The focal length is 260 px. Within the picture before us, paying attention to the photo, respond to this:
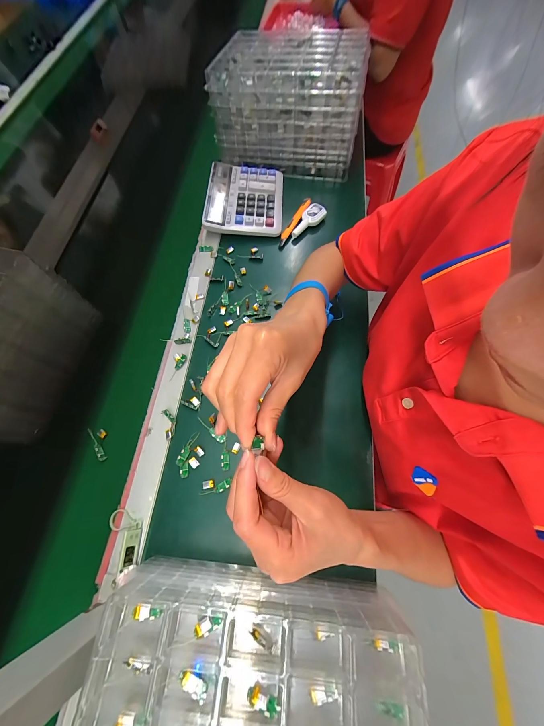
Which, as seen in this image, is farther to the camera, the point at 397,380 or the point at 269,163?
the point at 269,163

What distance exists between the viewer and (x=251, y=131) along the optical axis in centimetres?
54.7

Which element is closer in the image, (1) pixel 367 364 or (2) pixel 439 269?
(2) pixel 439 269

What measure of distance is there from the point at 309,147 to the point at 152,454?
2.153 feet

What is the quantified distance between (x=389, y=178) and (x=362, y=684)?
1353 mm

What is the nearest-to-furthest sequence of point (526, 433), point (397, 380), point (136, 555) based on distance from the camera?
1. point (526, 433)
2. point (397, 380)
3. point (136, 555)

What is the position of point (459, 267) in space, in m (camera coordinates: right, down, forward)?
(0.149, -0.076, 0.208)

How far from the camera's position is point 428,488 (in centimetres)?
25.9

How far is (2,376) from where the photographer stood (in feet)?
1.184

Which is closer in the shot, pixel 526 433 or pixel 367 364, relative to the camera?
pixel 526 433

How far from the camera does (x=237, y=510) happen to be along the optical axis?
0.558 feet

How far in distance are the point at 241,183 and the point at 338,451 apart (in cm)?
55.4

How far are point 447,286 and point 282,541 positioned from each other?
230 mm

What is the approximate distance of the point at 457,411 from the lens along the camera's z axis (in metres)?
0.214

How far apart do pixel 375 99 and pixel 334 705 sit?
126.2cm

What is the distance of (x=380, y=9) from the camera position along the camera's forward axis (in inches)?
25.34

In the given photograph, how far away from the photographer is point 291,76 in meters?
0.465

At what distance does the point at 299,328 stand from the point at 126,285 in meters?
2.096

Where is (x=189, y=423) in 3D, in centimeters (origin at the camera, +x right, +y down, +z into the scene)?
(-12.7, 9.2, 40.3)

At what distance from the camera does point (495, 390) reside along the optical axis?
0.205 metres

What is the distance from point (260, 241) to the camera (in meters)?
0.527

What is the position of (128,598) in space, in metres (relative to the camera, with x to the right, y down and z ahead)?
(-0.138, 0.225, 0.252)

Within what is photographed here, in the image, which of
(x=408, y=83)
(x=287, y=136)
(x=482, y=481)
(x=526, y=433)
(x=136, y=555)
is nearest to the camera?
(x=526, y=433)
